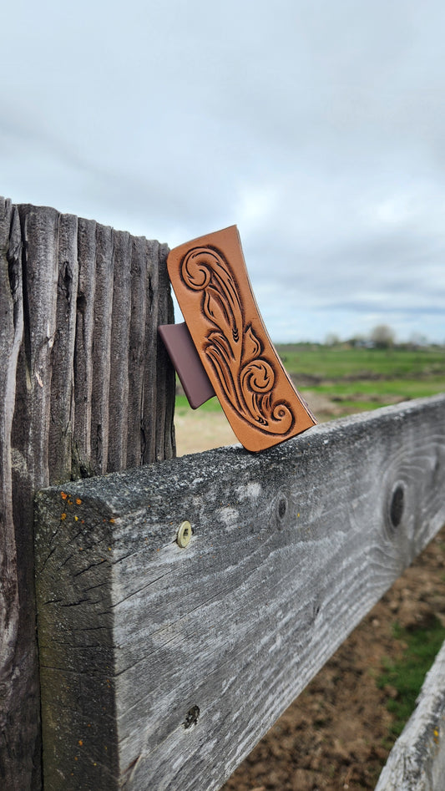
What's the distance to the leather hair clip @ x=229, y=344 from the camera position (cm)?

28.3 cm

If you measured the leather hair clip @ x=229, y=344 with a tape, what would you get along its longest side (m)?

0.100 m

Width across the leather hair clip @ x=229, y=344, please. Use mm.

44 mm

